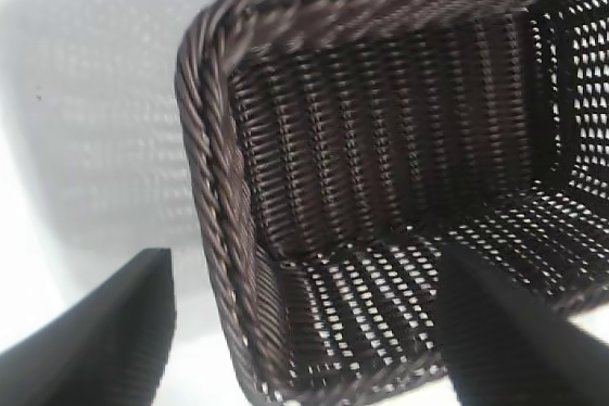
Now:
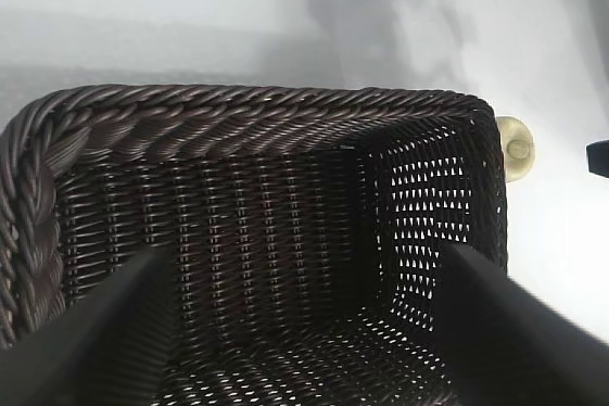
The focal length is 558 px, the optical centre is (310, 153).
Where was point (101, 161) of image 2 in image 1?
[262, 55]
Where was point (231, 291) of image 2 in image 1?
[398, 172]
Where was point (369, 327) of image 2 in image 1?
[546, 200]
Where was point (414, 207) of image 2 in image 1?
[601, 71]
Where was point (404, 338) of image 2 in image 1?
[587, 211]
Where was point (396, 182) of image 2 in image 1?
[580, 45]
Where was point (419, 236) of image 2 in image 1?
[607, 103]
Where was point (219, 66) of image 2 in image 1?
out of view
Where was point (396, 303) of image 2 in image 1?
[576, 175]
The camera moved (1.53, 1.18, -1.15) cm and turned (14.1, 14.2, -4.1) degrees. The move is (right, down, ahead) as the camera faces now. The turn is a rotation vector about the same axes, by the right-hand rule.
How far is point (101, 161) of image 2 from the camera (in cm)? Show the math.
Match in image 1: (262, 55)
Lens distortion: small
With the camera's turn undone = (262, 55) rotated by (-14.1, -14.2, 4.1) degrees = (120, 184)
Disparity in y = 184 - 161 = 23 px
Pixels from centre = 184 - 153 = 31 px
Depth = (focal length × move down - pixels from centre × move ahead) / disparity = (558 × 1.18 - 31 × (-1.15)) / 23 = (658.44 - (-35.65)) / 23 = 694.09 / 23 = 30.2 cm
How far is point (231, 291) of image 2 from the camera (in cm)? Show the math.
Match in image 1: (398, 172)
Lens distortion: small
With the camera's turn undone = (398, 172) rotated by (-14.1, -14.2, 4.1) degrees = (252, 315)
Disparity in y = 315 - 291 = 24 px
Pixels from centre = 315 - 153 = 162 px
Depth = (focal length × move down - pixels from centre × move ahead) / disparity = (558 × 1.18 - 162 × (-1.15)) / 24 = (658.44 - (-186.3)) / 24 = 844.74 / 24 = 35.2 cm
